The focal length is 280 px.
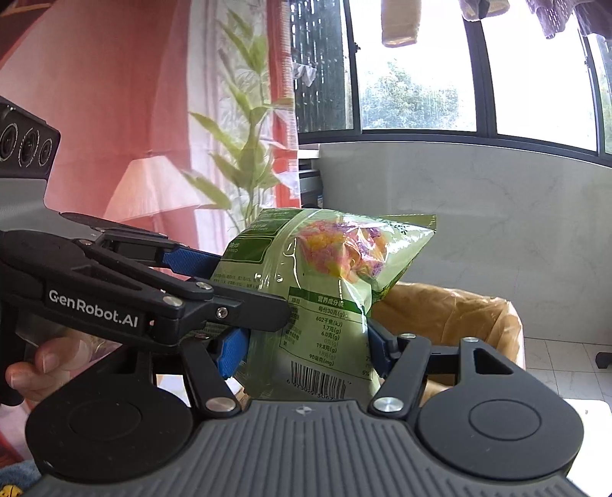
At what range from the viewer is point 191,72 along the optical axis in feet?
1.692

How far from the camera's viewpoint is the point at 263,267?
14.7 cm

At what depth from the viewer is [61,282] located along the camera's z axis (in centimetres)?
6.6

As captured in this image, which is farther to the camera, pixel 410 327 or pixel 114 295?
pixel 410 327

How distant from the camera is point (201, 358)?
77mm

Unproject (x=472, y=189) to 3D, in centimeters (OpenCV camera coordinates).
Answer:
(80.6, -31.0, 116.9)

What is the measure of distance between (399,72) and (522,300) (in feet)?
4.581

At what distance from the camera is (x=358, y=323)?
0.119 metres

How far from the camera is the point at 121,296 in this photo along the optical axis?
7.5 centimetres

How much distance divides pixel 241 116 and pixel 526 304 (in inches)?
61.03

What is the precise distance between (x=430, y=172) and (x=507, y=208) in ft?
1.401

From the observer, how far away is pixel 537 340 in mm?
1127

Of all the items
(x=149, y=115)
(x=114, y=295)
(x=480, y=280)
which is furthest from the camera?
(x=480, y=280)

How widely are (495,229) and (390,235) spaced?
134.2 centimetres

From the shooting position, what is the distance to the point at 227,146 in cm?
64.8

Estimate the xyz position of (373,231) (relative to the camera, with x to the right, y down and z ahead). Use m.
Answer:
(0.037, -0.012, 0.151)

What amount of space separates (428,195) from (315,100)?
93.8cm

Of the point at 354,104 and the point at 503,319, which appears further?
the point at 354,104

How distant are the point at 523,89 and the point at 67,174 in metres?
1.819

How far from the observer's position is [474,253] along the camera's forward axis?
4.097ft

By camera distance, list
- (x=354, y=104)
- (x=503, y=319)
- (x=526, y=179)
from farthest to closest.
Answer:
(x=354, y=104)
(x=526, y=179)
(x=503, y=319)

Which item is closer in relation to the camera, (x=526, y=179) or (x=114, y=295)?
(x=114, y=295)

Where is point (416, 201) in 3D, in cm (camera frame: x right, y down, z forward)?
(56.3, -26.4, 133.7)
